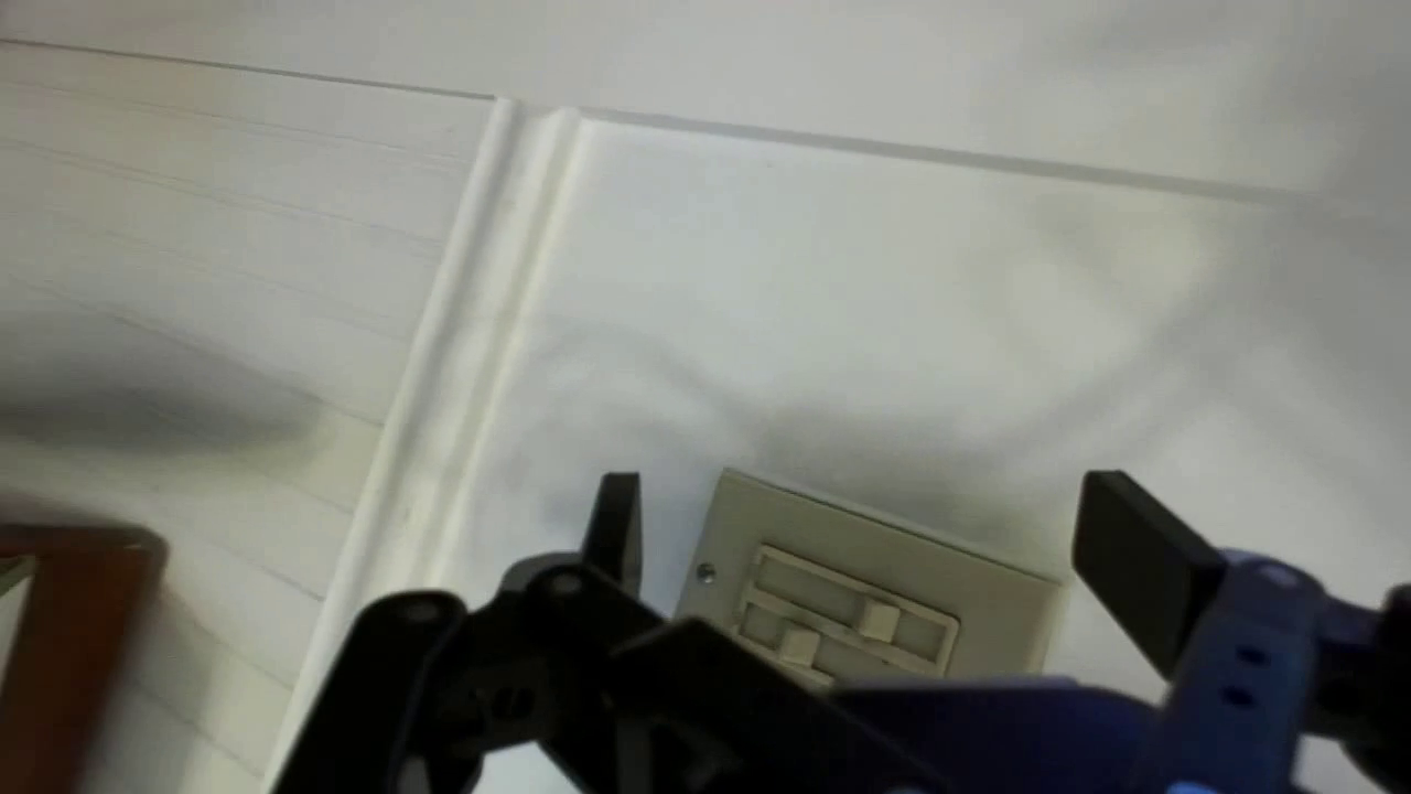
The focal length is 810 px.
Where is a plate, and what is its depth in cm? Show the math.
Location: (773, 507)
Edge pixels: (695, 551), (1040, 666)
Size in the image = √((1040 - 695)² + (666 - 551)²) = 364 px
Real size ≈ 11.2 cm
Distance from the camera = focal length × real size / size in the image = 810 × 11.2 / 364 = 24.9 cm
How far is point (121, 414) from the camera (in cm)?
47.1
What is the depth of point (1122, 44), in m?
0.28
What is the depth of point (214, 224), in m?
0.46
